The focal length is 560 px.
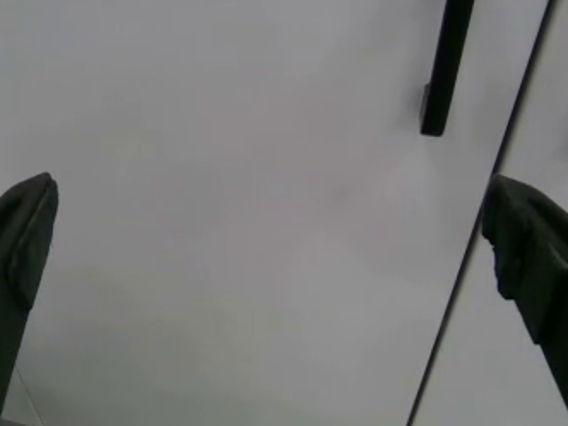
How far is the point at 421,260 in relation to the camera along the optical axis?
338mm

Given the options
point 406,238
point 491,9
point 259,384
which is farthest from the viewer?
point 259,384

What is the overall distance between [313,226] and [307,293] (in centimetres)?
5.9

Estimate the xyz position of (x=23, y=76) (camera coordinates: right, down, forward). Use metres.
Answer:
(-0.160, -0.084, 0.327)

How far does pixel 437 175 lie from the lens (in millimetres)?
299

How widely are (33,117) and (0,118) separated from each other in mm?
26

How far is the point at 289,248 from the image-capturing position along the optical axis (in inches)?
14.33

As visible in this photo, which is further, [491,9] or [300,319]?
[300,319]

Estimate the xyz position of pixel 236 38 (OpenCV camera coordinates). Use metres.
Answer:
(-0.024, -0.088, 0.278)

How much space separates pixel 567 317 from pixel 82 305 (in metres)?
0.431

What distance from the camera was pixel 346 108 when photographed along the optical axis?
28.8 centimetres

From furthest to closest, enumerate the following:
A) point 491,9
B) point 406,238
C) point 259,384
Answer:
point 259,384, point 406,238, point 491,9

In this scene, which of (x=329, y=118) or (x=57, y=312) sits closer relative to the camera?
(x=329, y=118)

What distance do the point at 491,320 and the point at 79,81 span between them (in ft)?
0.942

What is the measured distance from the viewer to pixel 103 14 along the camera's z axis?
29.0 centimetres

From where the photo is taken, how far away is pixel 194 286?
1.353 ft

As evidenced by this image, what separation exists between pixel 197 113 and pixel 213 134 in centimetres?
1.5

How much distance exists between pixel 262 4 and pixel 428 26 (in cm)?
7.7

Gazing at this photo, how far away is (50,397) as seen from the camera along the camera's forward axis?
0.585 meters

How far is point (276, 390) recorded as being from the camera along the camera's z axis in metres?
0.462

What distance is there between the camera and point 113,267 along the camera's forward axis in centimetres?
42.3

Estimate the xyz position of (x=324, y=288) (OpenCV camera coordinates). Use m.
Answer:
(0.025, 0.050, 0.376)
